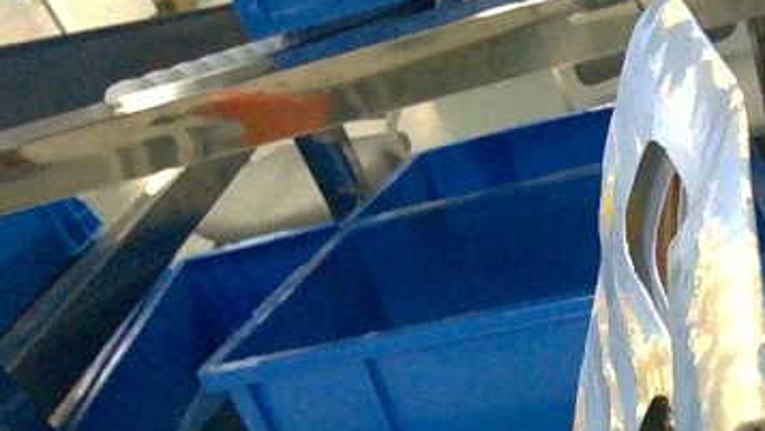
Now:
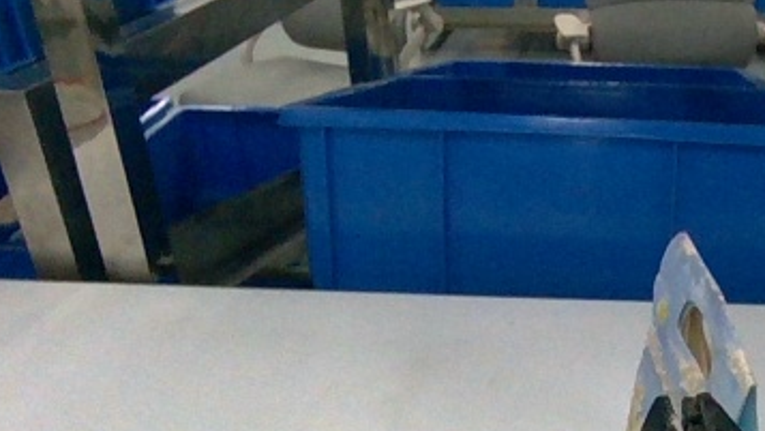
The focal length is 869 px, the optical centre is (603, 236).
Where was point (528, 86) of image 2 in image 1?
[474, 204]
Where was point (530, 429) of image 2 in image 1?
out of view
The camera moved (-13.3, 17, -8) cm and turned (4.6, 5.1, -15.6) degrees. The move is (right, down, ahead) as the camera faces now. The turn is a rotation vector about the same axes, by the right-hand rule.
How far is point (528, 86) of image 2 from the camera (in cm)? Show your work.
Match in image 1: (474, 204)
Lens distortion: small
Without the rotation = (474, 204) rotated by (-4.6, -5.1, 15.6) degrees = (399, 228)
Disparity in y = 228 - 86 = 142 px
Pixels from centre = 228 - 236 = -8 px
Depth = (focal length × move down - pixels from centre × move ahead) / disparity = (869 × 17 - (-8) × (-8)) / 142 = (14773 - 64) / 142 = 14709 / 142 = 103.6 cm
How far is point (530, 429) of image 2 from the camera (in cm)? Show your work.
Match in image 1: out of view, so can't triangulate
Estimated depth ≈ 53.8 cm
